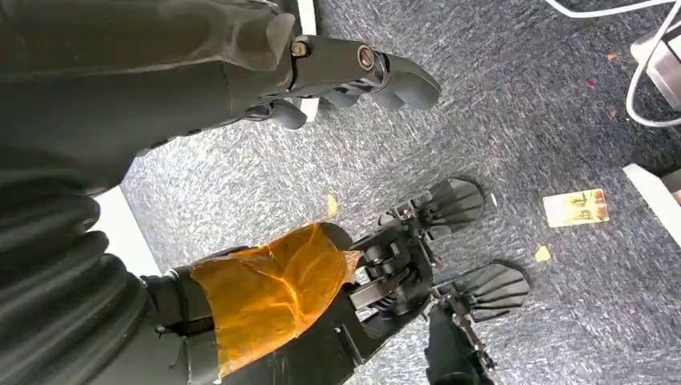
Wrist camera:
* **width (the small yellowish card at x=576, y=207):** 6.1 cm
